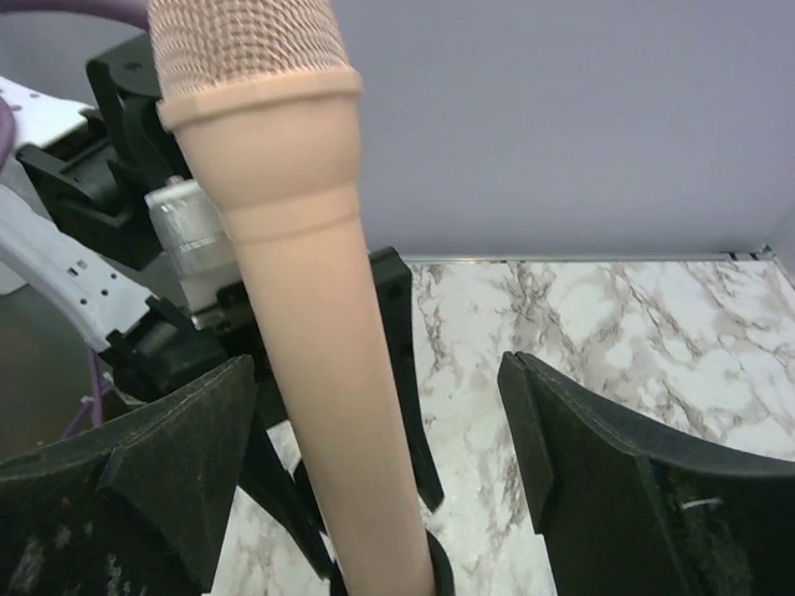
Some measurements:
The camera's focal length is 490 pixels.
(1) What is the projected distance from the fingertips to the microphone along the approach direction?
Solution: 1.5 cm.
(2) In which direction and by how much should the end effector translate sideways to align with the microphone?
Solution: Left by 2.3 cm.
